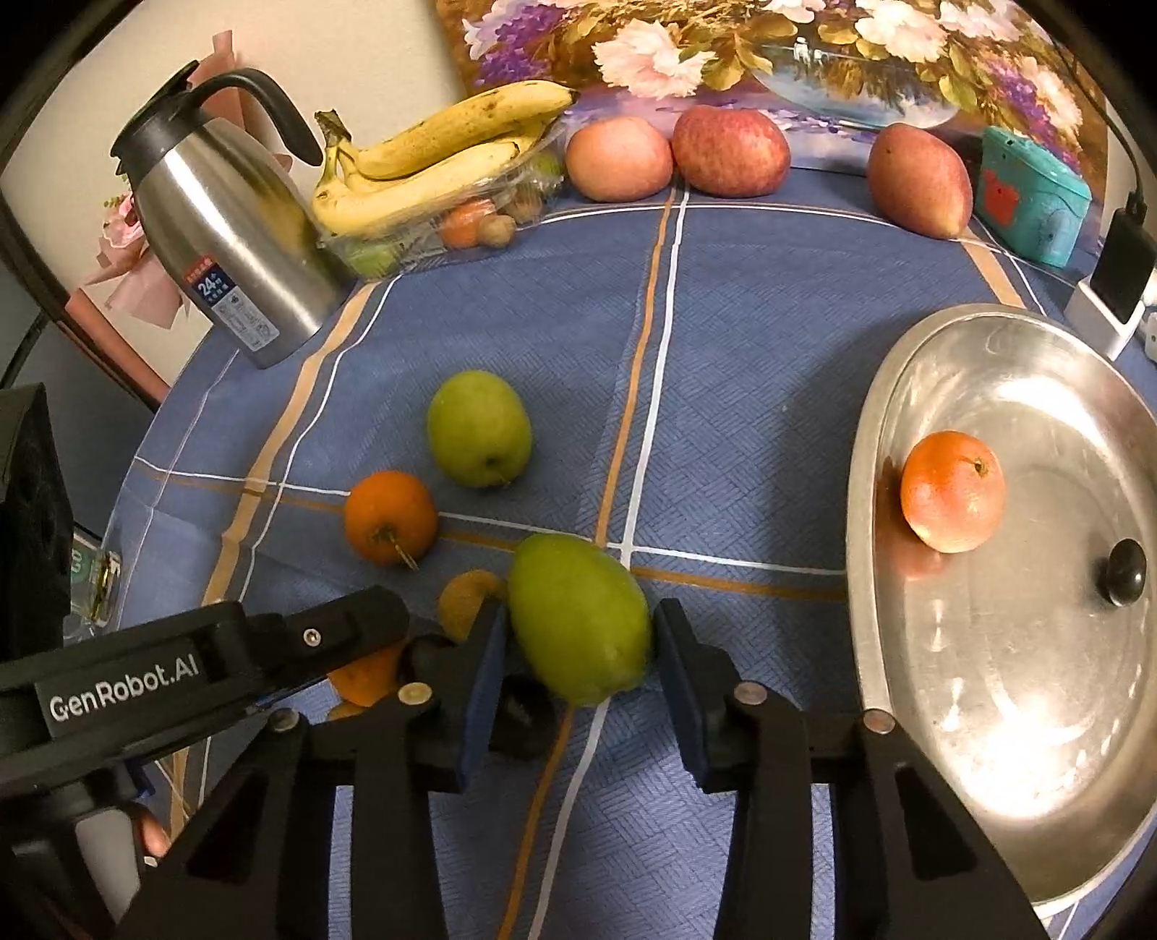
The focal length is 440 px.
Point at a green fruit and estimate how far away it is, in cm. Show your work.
Location: (578, 615)
Opposite edges: (515, 641), (640, 586)
Size in the image = sqrt((640 - 515)^2 + (641 - 586)^2) = 137 px
Actual size ≈ 3.6 cm
Depth = focal length * actual size / size in the image = 440 * 3.6 / 137 = 11.6 cm
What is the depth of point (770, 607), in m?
0.12
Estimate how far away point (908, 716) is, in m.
0.09
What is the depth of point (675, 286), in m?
0.20
